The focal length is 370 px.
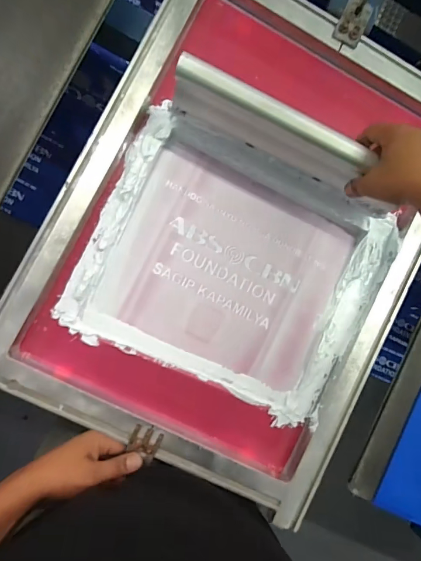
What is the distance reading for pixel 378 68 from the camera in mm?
544

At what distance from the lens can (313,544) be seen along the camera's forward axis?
745 mm

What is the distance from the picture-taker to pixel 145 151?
19.52 inches

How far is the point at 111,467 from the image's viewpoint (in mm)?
437

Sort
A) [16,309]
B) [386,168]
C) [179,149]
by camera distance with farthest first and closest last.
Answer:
[179,149] → [16,309] → [386,168]

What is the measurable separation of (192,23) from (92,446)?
558 millimetres

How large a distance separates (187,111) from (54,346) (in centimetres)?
34.6

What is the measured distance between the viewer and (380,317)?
52.6 cm

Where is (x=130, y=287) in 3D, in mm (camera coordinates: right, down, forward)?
(-108, 10, 505)

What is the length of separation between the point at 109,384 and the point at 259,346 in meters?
0.211

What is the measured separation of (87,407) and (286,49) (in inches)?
21.95

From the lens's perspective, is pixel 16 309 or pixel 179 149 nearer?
pixel 16 309

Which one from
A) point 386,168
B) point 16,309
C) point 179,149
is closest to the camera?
point 386,168

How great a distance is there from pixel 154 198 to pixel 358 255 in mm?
299

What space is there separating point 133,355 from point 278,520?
295 millimetres

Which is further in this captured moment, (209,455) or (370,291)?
(370,291)

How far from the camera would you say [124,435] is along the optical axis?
0.483m

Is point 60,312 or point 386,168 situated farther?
point 60,312

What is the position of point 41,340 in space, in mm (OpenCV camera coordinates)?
(-220, 78, 486)

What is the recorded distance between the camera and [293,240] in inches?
21.13

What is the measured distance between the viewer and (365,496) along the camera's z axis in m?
0.546

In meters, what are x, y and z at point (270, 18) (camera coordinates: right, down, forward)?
(0.083, -0.361, 0.517)

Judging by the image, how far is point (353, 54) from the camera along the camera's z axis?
0.530 metres
